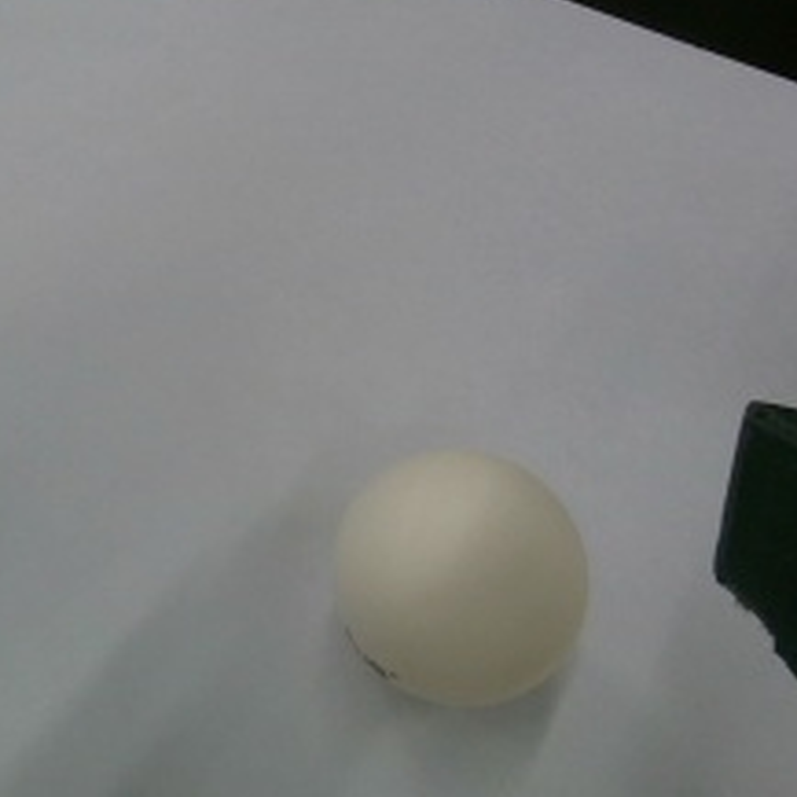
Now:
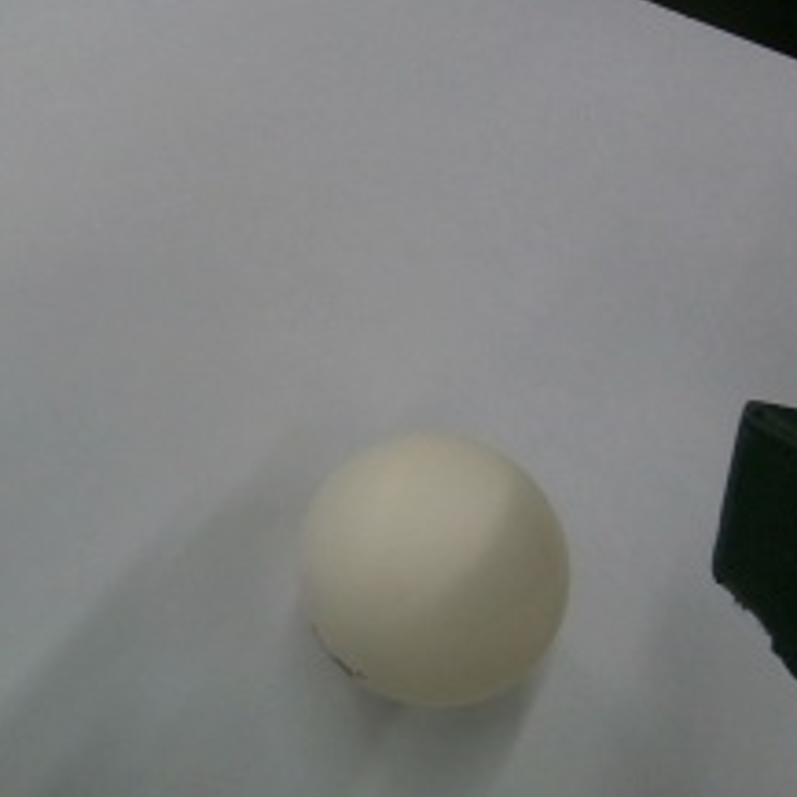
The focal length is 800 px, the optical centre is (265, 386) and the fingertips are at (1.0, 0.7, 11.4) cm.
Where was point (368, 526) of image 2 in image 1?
[396, 537]
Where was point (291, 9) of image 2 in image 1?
[310, 49]
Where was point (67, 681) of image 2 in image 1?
[113, 689]
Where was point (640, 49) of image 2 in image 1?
[650, 79]
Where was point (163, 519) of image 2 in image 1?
[201, 536]
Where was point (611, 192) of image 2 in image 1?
[625, 217]
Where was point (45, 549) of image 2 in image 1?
[88, 565]
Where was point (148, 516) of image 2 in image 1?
[186, 533]
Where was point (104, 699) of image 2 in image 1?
[148, 706]
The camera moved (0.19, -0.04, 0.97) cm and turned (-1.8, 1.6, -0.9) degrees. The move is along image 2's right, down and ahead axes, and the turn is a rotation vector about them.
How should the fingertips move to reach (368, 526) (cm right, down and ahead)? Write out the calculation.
Same point in image 1: (396, 537)
Lens distortion: small
Without the rotation = (396, 537) rotated by (1.8, -1.6, 0.9) degrees = (370, 512)
Shift in y = 512 − 526 = -14 px
Pixels from centre = 512 − 386 = 126 px
Depth = (focal length × move down − pixels from centre × move ahead) ÷ shift = (800 × (-0.04) − 126 × 0.97) ÷ (-14) = (-32 − 122.22) ÷ (-14) = -154.22 ÷ (-14) = 11.0 cm
Right of the camera = (x − centre x) × depth ÷ focal length = (368 − 265) × 11.0 ÷ 800 = 1.4 cm
Down from the camera = (y − centre y) × depth ÷ focal length = (526 − 386) × 11.0 ÷ 800 = 1.9 cm
From the fingertips = (right, down, depth) − fingertips = (1.4, 1.9, 11.0) − (1.0, 0.7, 11.4) = (0.4, 1.2, -0.4) cm
Is that point where the fingertips would close? maybe
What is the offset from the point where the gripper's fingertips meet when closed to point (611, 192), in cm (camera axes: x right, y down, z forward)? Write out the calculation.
Same point in image 1: (625, 217)
Lens distortion: small
Without the rotation = (625, 217) rotated by (1.8, -1.6, 0.9) degrees = (604, 198)
Shift in x = 604 − 611 = -7 px, too small to triangulate
Depth by eye ≈ 22.8 cm
Right of the camera = (x − centre x) × depth ÷ focal length = (611 − 265) × 22.8 ÷ 800 = 9.9 cm
Down from the camera = (y − centre y) × depth ÷ focal length = (192 − 386) × 22.8 ÷ 800 = -5.5 cm
From the fingertips = (right, down, depth) − fingertips = (9.9, -5.5, 22.8) − (1.0, 0.7, 11.4) = (8.9, -6.2, 11.4) cm
Is that point where the fingertips would close? no
